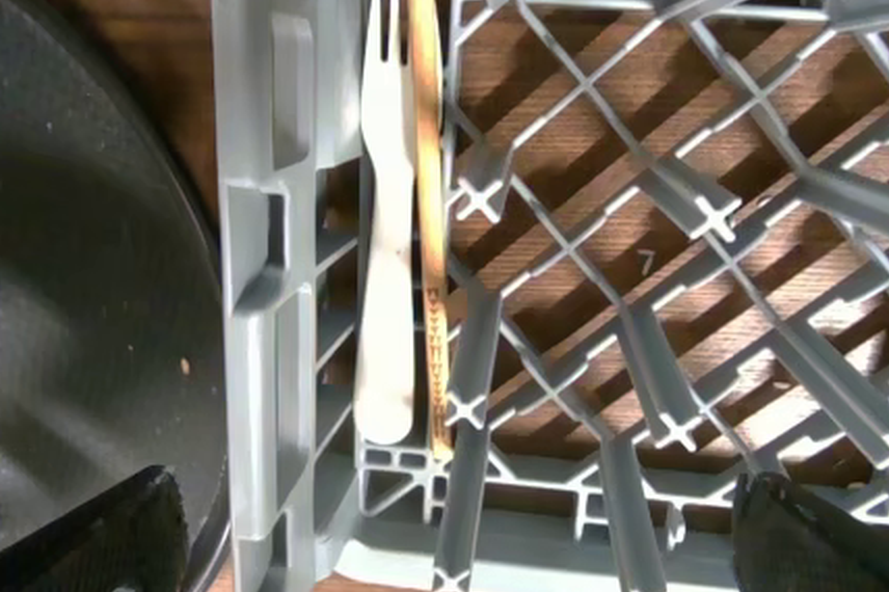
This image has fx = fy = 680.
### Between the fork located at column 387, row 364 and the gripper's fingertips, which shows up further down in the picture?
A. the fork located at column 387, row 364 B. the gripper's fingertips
B

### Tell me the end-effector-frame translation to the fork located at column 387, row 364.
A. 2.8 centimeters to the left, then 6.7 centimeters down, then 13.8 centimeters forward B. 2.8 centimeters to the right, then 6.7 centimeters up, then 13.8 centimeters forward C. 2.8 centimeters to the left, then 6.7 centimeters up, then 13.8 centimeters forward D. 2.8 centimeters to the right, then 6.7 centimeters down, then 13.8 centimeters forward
A

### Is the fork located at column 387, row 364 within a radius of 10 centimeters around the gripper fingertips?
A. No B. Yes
A

